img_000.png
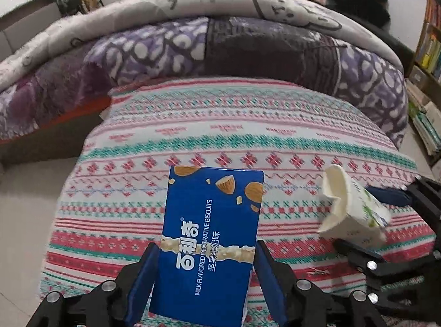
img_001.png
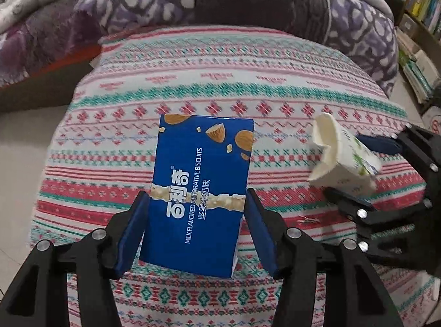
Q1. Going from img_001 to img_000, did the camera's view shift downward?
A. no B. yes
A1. A. no

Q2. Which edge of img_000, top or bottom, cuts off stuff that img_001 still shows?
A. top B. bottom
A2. B. bottom

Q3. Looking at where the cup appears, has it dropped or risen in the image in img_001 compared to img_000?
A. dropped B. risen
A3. B. risen

